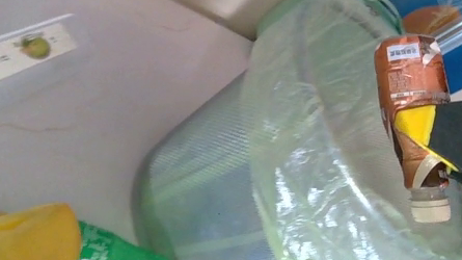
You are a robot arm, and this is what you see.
1. If I crop a thin strip at a time from the left side, which of the white strip or the brown-labelled bottle at column 411, row 87 stays in the picture longer?
The brown-labelled bottle
2. Looking from the camera, where would a wedge on the white strip stop it from drifting sideways into the brown-labelled bottle at column 411, row 87, right or left?
Right
